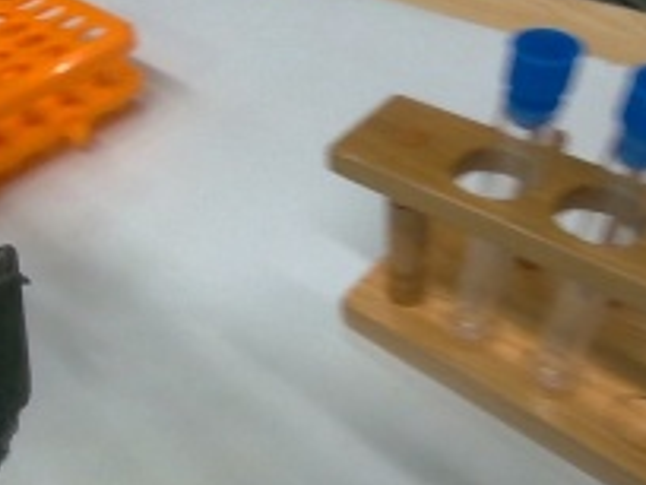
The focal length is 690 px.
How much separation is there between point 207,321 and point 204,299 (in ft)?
0.041

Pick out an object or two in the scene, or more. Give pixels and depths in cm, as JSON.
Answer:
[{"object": "orange rack", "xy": [33, 49], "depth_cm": 34.9}, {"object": "wooden rack", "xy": [406, 150], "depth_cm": 19.9}]

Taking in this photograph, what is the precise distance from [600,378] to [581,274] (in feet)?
0.226

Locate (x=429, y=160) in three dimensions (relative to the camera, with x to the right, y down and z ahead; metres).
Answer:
(0.030, -0.023, 0.195)

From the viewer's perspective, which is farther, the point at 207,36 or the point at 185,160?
the point at 207,36

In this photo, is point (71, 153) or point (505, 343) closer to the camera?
point (505, 343)

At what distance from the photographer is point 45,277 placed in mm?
297

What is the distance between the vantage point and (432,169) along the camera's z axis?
0.631ft

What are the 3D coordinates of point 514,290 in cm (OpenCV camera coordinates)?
(6.8, 1.7, 25.0)

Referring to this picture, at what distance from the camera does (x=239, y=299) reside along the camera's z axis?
279 millimetres

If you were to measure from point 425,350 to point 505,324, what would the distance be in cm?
2.9

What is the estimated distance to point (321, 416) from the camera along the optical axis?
0.238 metres

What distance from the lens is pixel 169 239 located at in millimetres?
308

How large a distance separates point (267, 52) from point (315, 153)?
0.107 m

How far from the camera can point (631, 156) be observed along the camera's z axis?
159 millimetres

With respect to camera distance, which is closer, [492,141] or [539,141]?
[539,141]

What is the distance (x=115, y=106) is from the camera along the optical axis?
1.206 feet

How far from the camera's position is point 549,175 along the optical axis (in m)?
0.186
